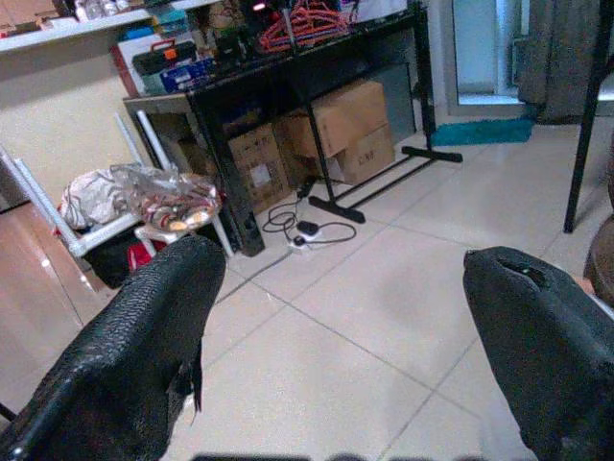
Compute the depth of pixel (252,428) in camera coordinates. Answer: 0.964 m.
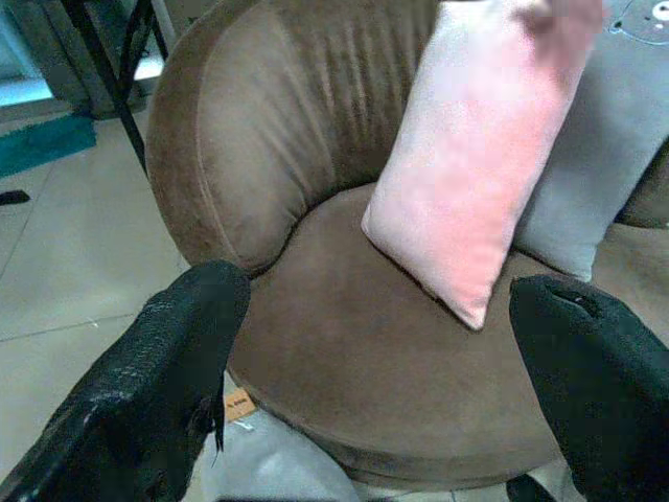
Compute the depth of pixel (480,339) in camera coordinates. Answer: 0.571 m.
